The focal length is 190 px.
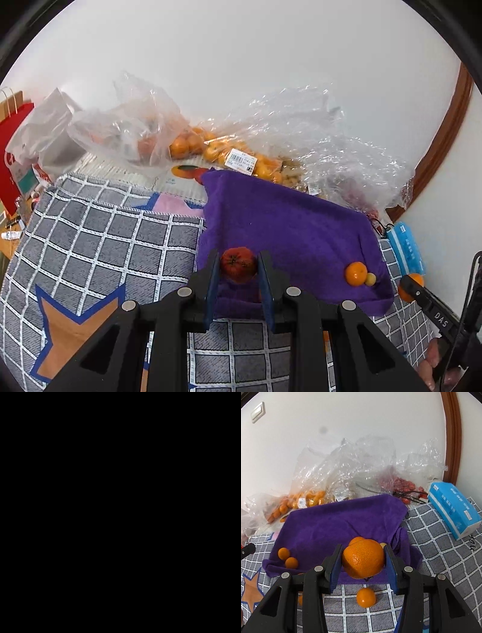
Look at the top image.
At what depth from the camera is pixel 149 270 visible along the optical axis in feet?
0.601

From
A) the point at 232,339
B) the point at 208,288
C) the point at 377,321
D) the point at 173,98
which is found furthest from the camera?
the point at 173,98

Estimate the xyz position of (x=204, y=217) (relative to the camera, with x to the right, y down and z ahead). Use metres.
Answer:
(-0.047, 0.011, 0.255)

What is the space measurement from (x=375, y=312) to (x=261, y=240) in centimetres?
23.7

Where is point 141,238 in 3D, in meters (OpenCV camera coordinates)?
(-0.119, 0.036, 0.205)

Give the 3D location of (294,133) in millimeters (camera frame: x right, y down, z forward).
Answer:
(113, -152, 337)

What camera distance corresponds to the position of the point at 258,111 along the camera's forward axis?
30.5cm

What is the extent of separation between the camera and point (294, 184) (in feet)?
1.143

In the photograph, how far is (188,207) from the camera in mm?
262

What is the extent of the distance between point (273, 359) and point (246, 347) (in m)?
0.037

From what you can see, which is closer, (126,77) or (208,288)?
(208,288)

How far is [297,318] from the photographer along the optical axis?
0.060 metres

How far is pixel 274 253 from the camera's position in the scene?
0.251 metres

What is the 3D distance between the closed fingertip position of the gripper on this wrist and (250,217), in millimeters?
151

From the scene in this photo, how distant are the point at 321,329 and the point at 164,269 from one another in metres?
0.179

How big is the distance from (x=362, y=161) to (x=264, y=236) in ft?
0.831

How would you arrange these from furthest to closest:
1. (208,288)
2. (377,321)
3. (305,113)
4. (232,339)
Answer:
(305,113)
(377,321)
(232,339)
(208,288)

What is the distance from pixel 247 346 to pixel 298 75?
0.467m

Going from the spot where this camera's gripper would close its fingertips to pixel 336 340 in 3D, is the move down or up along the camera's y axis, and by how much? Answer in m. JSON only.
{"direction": "down", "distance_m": 0.020}

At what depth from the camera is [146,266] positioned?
18.4 centimetres

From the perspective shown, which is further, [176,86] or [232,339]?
[176,86]

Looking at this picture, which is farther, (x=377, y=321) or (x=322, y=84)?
(x=322, y=84)

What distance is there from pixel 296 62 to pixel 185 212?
1.193ft

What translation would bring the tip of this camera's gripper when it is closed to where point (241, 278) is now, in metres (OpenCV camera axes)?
(0.002, 0.007, -0.022)

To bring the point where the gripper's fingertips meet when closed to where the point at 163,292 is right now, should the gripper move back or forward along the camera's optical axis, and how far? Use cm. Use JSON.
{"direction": "forward", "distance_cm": 4.0}

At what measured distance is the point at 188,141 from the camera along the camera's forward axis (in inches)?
13.42

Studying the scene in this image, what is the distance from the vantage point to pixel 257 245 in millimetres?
251
